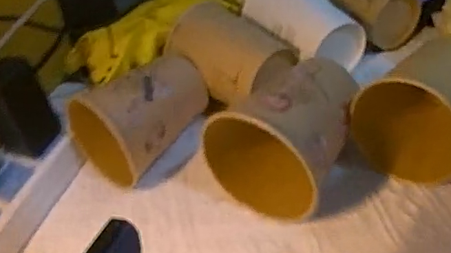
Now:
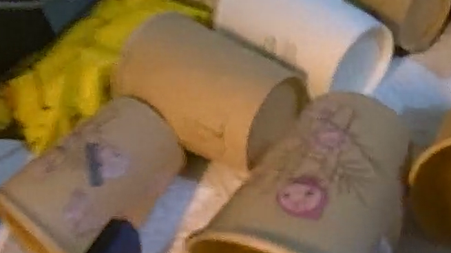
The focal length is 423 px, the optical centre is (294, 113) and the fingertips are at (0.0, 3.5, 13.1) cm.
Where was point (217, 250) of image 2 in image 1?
[220, 125]
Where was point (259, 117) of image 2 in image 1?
[262, 71]
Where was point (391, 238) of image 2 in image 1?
[330, 142]
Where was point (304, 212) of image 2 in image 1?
[275, 108]
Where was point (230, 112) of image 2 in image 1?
[243, 66]
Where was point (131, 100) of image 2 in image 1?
[176, 56]
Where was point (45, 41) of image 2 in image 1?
[113, 13]
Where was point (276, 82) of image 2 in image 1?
[276, 50]
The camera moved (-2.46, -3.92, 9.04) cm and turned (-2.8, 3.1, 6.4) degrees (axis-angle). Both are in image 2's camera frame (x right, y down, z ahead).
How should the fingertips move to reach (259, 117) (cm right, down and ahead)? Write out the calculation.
Same point in image 1: (262, 71)
Lens distortion: small
With the camera's turn undone = (262, 71) rotated by (2.8, -3.1, -6.4) degrees = (233, 55)
Shift in y = 55 − 117 = -62 px
Pixels from centre = 55 − 113 = -58 px
Depth = (focal length × move down − pixels from centre × move ahead) ÷ shift = (423 × (-3.92) − (-58) × 9.04) ÷ (-62) = (-1658.16 − (-524.32)) ÷ (-62) = -1133.84 ÷ (-62) = 18.3 cm
Right of the camera = (x − centre x) × depth ÷ focal length = (259 − 294) × 18.3 ÷ 423 = -1.5 cm
Down from the camera = (y − centre y) × depth ÷ focal length = (117 − 113) × 18.3 ÷ 423 = 0.2 cm
From the fingertips = (right, down, depth) − fingertips = (-1.5, 0.2, 18.3) − (0.0, 3.5, 13.1) = (-1.5, -3.3, 5.2) cm
If I closed now, would that point be between the fingertips? no
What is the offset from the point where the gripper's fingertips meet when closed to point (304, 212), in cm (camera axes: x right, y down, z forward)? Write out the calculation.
Same point in image 1: (275, 108)
Lens distortion: small
With the camera's turn undone = (275, 108) rotated by (2.8, -3.1, -6.4) degrees = (250, 91)
Shift in y = 91 − 212 = -121 px
Pixels from centre = 91 − 113 = -22 px
Depth = (focal length × move down − pixels from centre × move ahead) ÷ shift = (423 × (-3.92) − (-22) × 9.04) ÷ (-121) = (-1658.16 − (-198.88)) ÷ (-121) = -1459.28 ÷ (-121) = 12.1 cm
Right of the camera = (x − centre x) × depth ÷ focal length = (304 − 294) × 12.1 ÷ 423 = 0.3 cm
Down from the camera = (y − centre y) × depth ÷ focal length = (212 − 113) × 12.1 ÷ 423 = 2.8 cm
From the fingertips = (right, down, depth) − fingertips = (0.3, 2.8, 12.1) − (0.0, 3.5, 13.1) = (0.3, -0.7, -1.0) cm
If I closed now, would that point be between the fingertips? yes
